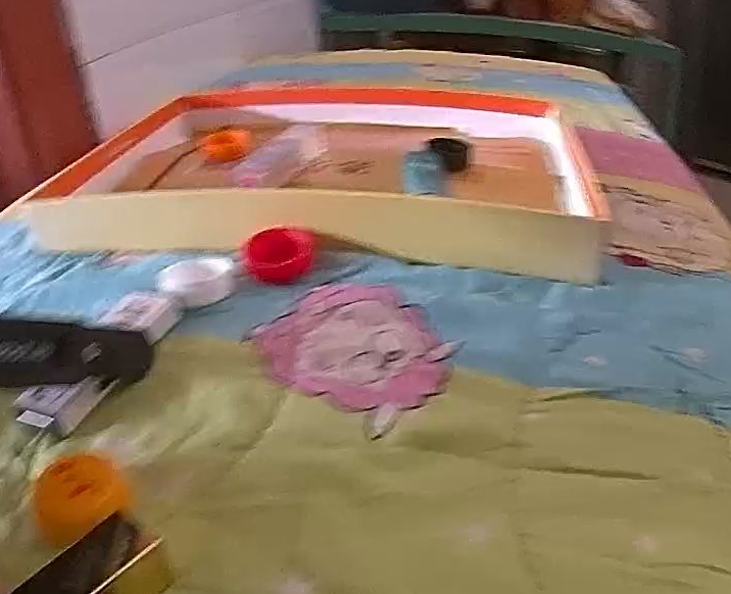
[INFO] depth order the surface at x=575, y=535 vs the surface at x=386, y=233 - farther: surface at x=386, y=233
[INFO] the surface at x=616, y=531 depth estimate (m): 0.163
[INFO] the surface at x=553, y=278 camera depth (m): 0.282
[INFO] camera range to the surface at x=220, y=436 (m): 0.195
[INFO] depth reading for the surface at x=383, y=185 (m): 0.368
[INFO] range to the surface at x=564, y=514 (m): 0.168
